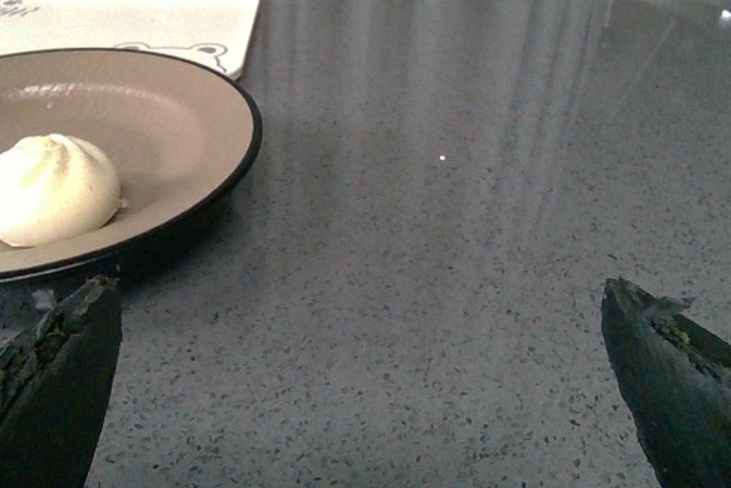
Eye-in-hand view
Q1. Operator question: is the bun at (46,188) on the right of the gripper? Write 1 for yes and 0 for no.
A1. 0

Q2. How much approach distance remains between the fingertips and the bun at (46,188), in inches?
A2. about 4.8 in

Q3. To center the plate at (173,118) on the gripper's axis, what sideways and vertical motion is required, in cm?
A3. 8.0 cm left and 7.6 cm down

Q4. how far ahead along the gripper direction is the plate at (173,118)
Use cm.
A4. about 22.6 cm

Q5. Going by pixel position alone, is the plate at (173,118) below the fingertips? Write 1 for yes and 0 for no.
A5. 0

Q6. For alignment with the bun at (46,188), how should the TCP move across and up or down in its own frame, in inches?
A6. 4.3 in left and 2.2 in down

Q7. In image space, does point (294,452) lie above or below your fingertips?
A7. below

